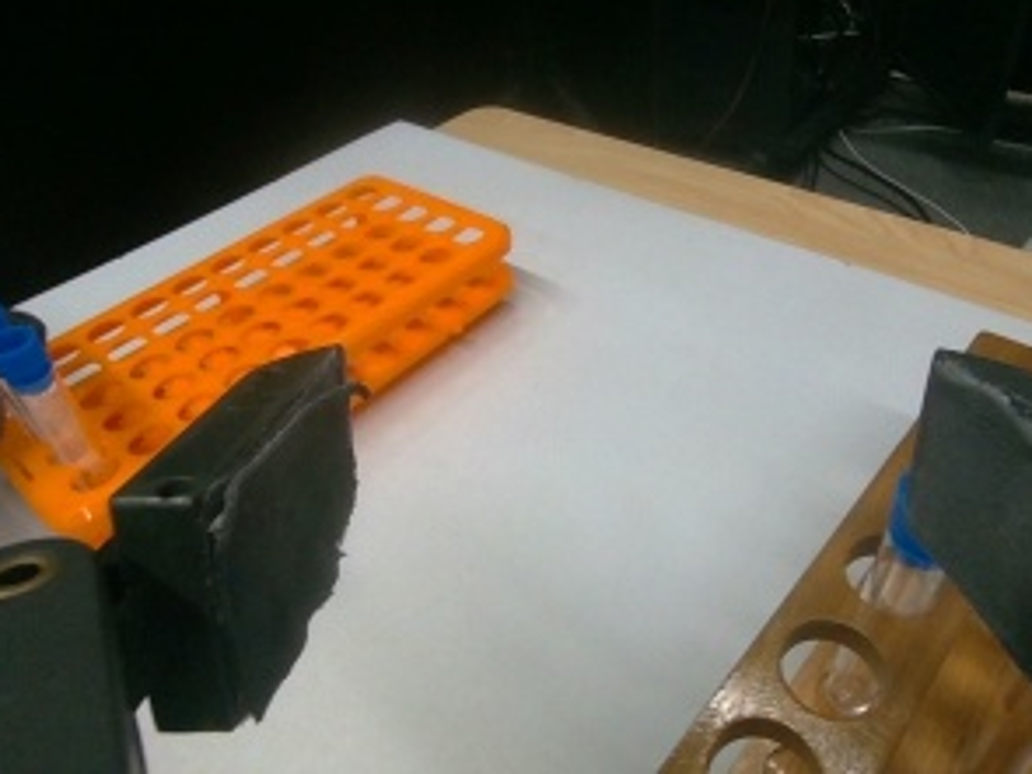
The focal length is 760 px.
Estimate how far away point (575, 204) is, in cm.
50.8
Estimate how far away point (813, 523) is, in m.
0.297
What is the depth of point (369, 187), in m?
0.452
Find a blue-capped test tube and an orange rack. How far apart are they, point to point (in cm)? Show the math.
Blue-capped test tube: at (12, 351), depth ~ 24.4 cm
Orange rack: at (372, 274), depth ~ 37.8 cm
Offset across the image ~ 9.3 cm
Depth offset = 37.8 - 24.4 = 13.4 cm
Straight-line distance = sqrt(offset across the image**2 + depth offset**2) = sqrt(9.3**2 + 13.4**2) = 16.3 cm
